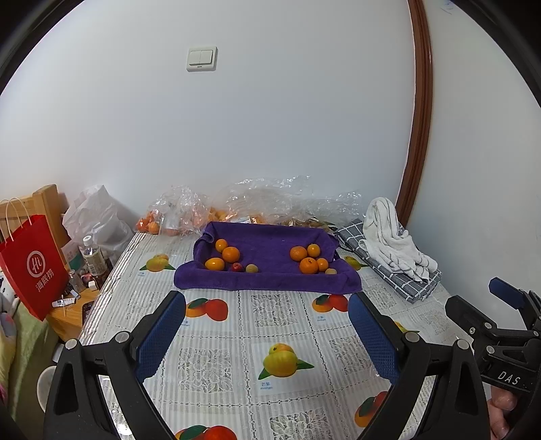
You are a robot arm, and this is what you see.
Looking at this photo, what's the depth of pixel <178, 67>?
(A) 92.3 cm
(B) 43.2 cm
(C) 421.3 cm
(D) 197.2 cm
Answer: B
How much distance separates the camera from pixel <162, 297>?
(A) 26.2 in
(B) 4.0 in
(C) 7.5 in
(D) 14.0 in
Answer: D
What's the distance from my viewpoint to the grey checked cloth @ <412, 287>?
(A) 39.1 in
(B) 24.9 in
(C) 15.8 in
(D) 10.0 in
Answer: C
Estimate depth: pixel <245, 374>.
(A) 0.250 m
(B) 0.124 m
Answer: A
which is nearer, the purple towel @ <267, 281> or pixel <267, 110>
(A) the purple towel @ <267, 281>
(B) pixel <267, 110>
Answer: A
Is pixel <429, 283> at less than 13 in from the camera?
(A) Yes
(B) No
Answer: B
